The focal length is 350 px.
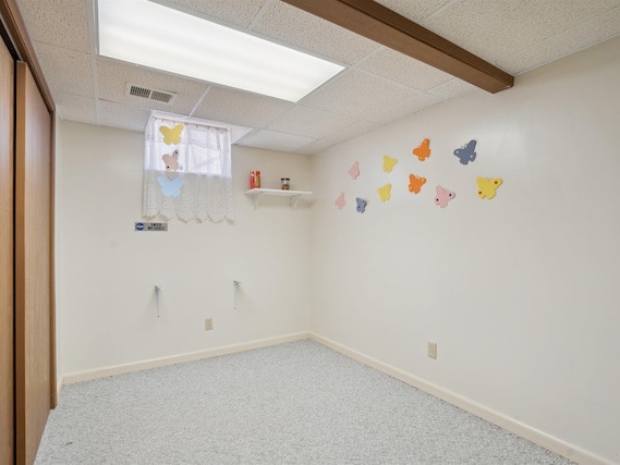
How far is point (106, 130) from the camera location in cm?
316

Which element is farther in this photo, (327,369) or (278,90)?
(327,369)

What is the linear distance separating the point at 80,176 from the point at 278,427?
2.63 m

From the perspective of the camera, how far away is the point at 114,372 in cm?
313

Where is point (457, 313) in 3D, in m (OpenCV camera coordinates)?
(1.08, 0.59, 2.59)

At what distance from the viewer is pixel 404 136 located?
3.01 m

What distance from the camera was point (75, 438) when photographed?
7.06 feet

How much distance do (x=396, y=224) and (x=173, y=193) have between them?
83.9 inches

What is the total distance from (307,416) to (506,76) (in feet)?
8.42

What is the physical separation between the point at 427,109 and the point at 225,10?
178 cm

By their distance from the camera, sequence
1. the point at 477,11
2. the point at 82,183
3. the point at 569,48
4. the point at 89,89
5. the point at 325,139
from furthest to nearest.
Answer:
the point at 325,139 > the point at 82,183 > the point at 89,89 > the point at 569,48 > the point at 477,11

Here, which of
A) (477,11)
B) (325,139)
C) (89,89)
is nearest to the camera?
(477,11)

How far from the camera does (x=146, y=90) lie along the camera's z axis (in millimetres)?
2430

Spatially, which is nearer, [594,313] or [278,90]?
[594,313]

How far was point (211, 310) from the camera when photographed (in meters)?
3.64

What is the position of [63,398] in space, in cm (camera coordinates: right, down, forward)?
(-186, 125, 266)

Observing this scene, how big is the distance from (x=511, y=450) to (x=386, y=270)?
1557 mm

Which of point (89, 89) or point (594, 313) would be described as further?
point (89, 89)

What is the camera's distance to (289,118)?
9.82 feet

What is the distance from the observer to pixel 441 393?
8.75 feet

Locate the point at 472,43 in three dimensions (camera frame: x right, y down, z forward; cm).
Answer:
(87, -101, 188)

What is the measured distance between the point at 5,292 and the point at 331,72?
2.11 m

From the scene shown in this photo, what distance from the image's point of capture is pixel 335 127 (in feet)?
10.7
